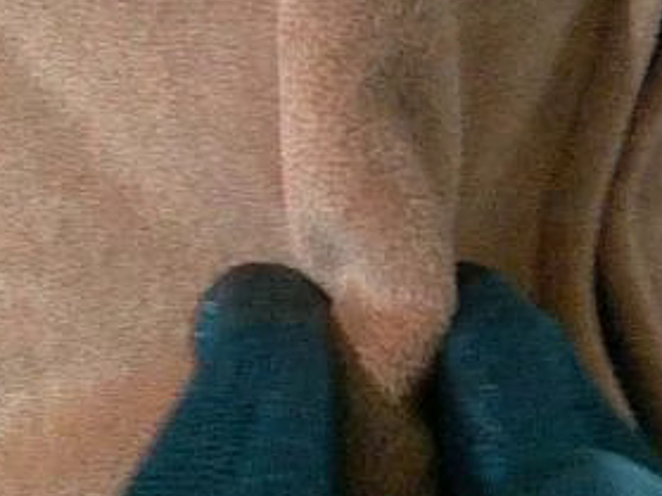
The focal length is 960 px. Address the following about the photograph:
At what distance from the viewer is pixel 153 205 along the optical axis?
0.360 feet

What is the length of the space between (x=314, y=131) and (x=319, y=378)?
0.021 m

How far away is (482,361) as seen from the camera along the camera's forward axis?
74mm

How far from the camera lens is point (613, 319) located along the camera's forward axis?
0.108 m

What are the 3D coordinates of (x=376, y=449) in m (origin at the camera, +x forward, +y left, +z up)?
(0.075, -0.003, -0.016)

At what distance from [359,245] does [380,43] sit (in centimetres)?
1.7

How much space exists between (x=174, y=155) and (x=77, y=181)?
1.6cm

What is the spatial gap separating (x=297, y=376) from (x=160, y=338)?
3.9 cm

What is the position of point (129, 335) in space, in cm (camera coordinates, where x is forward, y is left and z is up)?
(10.9, 2.3, -1.0)

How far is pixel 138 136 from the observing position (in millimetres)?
111

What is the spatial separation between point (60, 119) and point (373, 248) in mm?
57

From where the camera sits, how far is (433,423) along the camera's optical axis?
0.076 metres

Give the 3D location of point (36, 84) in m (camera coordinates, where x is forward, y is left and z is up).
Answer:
(0.121, 0.038, 0.021)

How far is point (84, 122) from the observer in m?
0.116

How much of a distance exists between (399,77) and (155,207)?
42 mm

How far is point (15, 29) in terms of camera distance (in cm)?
12.3

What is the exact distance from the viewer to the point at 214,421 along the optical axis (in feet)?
0.223

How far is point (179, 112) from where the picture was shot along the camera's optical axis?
10.8 centimetres
